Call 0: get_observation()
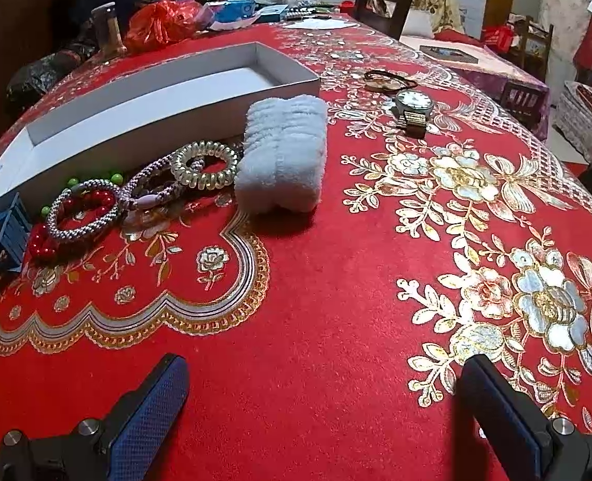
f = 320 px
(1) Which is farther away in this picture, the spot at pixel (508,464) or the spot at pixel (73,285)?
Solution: the spot at pixel (73,285)
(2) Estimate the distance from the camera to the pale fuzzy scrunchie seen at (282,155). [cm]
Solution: 15.7 cm
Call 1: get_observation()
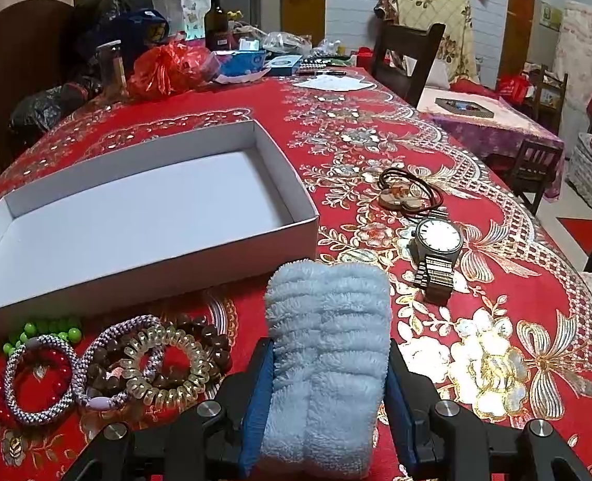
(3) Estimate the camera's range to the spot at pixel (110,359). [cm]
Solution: 14.9 cm
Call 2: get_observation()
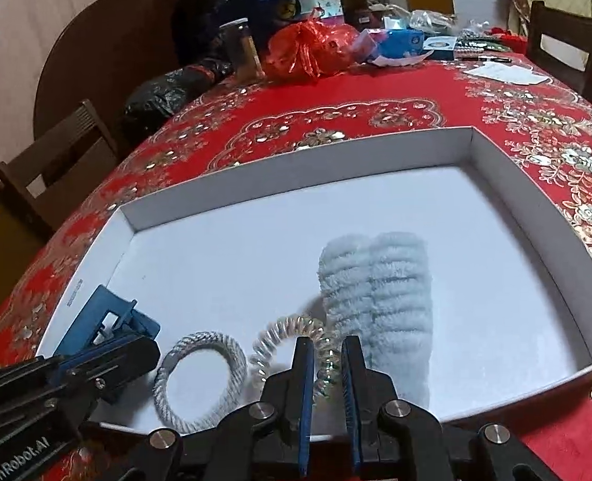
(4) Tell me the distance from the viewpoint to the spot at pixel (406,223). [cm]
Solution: 20.5 cm
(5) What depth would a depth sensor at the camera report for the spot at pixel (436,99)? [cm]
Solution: 38.0 cm
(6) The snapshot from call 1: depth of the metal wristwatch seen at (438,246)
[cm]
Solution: 20.0 cm
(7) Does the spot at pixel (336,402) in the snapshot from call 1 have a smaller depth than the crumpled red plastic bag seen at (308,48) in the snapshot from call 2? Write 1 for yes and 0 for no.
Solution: 1
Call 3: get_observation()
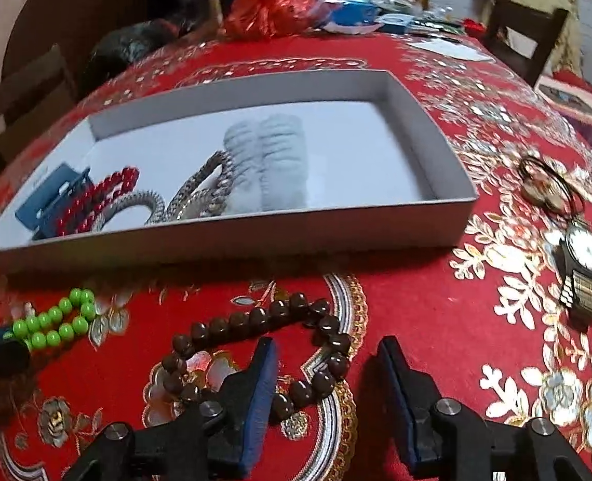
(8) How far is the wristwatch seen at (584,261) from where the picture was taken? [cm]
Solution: 12.9 cm
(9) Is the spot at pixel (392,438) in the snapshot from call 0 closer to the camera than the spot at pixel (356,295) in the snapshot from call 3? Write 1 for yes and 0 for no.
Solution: 1
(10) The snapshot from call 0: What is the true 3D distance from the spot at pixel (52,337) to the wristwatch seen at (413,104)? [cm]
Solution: 30.7 cm
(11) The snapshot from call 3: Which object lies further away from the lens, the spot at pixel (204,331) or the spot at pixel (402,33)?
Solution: the spot at pixel (402,33)
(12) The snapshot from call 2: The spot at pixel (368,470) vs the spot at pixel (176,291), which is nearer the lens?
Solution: the spot at pixel (368,470)
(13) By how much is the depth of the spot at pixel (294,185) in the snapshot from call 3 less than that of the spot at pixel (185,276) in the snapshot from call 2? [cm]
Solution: 7.1 cm
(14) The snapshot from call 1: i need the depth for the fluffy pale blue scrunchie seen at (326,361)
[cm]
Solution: 10.0 cm
